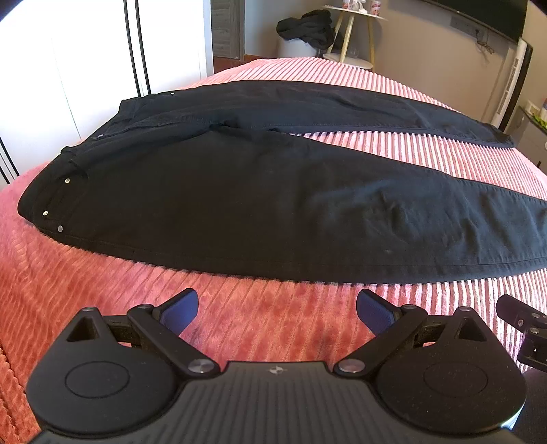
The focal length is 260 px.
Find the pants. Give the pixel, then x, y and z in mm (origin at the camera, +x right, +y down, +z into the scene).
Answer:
[259, 204], at (-18, -30, 281)

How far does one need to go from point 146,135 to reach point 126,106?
0.732 feet

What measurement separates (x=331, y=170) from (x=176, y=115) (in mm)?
281

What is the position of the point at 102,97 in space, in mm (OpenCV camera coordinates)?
(-911, -709, 988)

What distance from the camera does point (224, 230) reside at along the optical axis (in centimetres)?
25.9

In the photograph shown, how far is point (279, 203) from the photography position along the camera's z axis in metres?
0.283

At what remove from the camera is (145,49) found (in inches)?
40.07

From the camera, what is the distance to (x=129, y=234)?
0.818 ft

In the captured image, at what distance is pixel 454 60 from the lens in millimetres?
1297

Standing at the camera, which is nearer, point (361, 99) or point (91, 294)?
point (91, 294)

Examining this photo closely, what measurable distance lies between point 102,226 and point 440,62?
2.329 m

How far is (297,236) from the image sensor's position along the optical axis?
0.254 meters

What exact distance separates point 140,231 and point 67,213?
130 millimetres

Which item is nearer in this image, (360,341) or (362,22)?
(360,341)

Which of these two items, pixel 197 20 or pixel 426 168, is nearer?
pixel 426 168

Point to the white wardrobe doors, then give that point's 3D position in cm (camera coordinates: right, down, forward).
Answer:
(85, 68), at (-94.1, -81.0, 80.7)

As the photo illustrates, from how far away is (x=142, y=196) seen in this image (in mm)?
281

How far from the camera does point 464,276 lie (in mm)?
225

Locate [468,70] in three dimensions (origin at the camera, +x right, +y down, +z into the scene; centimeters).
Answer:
(150.2, -126.2, 126.6)
